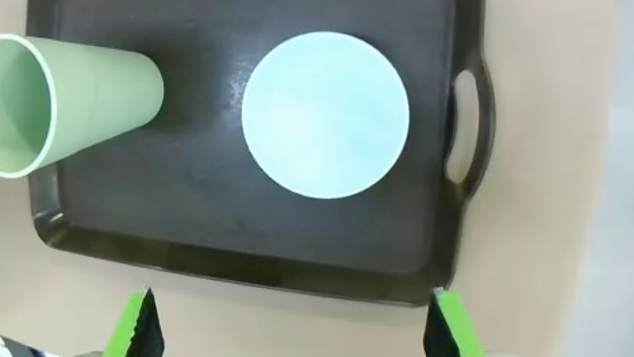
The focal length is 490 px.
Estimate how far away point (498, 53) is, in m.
0.346
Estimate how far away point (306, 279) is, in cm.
39.5
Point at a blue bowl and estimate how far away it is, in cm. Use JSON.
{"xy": [326, 114], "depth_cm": 32.8}
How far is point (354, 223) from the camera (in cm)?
39.2
